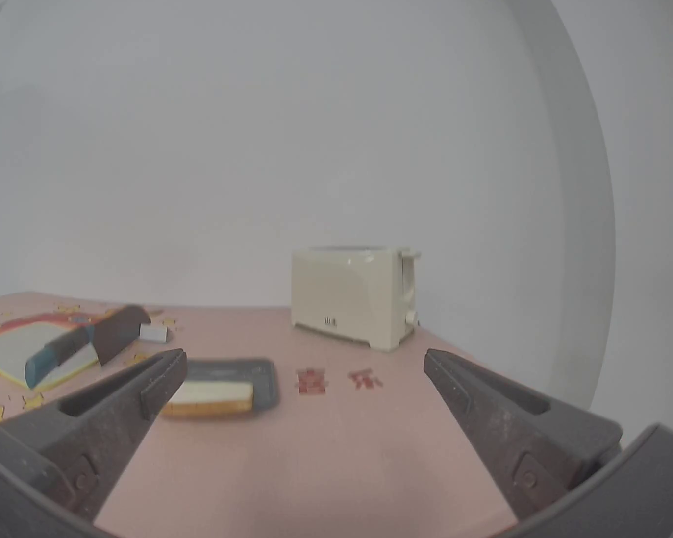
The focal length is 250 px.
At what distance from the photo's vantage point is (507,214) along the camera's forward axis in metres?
0.786

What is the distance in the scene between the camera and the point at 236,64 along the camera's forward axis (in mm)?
566

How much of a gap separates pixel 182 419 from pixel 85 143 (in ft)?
2.808

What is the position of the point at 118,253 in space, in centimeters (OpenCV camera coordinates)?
(-60.7, -2.3, 56.5)

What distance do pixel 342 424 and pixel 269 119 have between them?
2.316 feet

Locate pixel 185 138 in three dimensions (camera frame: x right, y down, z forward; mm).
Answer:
(-418, -354, 570)

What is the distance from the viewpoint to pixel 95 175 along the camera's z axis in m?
0.519

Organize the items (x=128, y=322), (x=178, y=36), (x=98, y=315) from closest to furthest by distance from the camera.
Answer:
(x=128, y=322) → (x=98, y=315) → (x=178, y=36)

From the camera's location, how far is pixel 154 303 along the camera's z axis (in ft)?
1.975

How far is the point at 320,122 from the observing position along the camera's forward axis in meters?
0.644

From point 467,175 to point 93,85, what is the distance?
4.224 ft

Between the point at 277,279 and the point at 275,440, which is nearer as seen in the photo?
the point at 275,440

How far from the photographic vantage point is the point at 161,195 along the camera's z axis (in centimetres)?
57.6

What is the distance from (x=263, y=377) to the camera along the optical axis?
316 mm

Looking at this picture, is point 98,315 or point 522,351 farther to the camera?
point 522,351

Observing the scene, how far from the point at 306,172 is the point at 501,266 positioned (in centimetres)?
70.8

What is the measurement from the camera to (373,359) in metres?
0.383

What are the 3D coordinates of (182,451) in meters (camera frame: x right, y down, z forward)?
(-0.126, 0.165, 0.176)

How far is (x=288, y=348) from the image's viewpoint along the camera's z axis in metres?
0.418

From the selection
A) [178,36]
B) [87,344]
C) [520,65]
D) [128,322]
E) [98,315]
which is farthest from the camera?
[520,65]

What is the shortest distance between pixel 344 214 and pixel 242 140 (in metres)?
0.350

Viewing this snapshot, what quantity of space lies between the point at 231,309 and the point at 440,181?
2.318 feet
